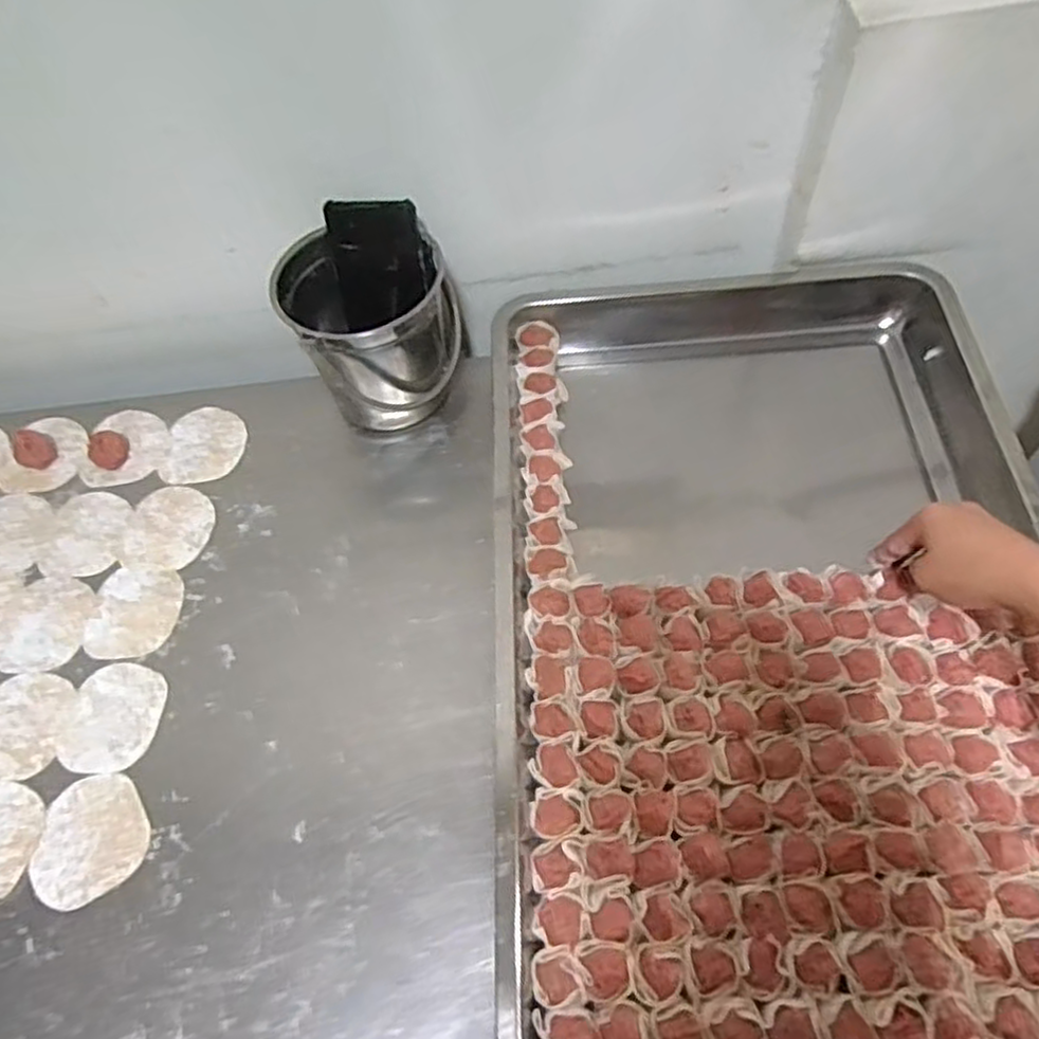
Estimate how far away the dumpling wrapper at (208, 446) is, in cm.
69.5
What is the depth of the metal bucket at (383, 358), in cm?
65.6
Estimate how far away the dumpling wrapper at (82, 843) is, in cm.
52.4
